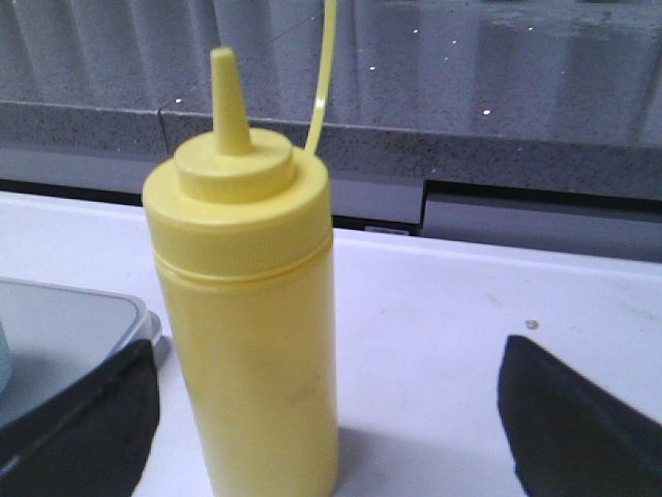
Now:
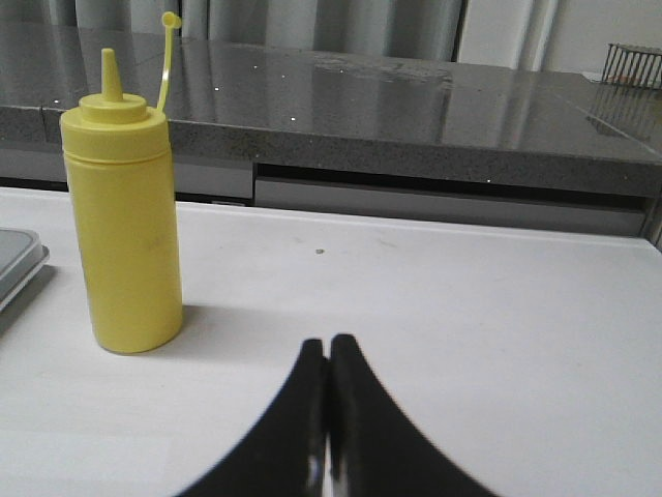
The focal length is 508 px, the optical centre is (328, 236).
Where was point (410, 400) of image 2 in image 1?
out of view
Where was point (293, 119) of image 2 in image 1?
[487, 112]
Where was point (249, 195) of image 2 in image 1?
[416, 219]
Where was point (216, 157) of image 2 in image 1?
[376, 172]
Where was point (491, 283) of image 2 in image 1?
out of view
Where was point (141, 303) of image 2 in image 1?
[278, 480]
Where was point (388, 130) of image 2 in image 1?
[643, 128]
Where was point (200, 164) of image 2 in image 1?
[352, 178]
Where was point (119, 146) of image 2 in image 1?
[243, 252]
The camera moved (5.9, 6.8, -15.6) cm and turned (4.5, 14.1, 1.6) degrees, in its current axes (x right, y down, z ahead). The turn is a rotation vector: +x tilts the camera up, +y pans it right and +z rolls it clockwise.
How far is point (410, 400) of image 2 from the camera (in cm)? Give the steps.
Same point in image 1: out of view, so can't triangulate
Estimated depth ≈ 34.4 cm
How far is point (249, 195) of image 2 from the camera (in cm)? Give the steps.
Same point in image 1: (416, 219)
Lens distortion: small
Without the rotation = (416, 219) rotated by (-4.5, -14.1, -1.6) degrees = (290, 258)
Parallax in y = 258 - 195 = 63 px
Pixels from centre = 258 - 236 = 22 px
Depth = (focal length · move down - pixels from centre · move ahead) / parallax = (508 · 6.8 - 22 · (-15.6)) / 63 = (3454.4 - (-343.2)) / 63 = 3797.6 / 63 = 60.3 cm
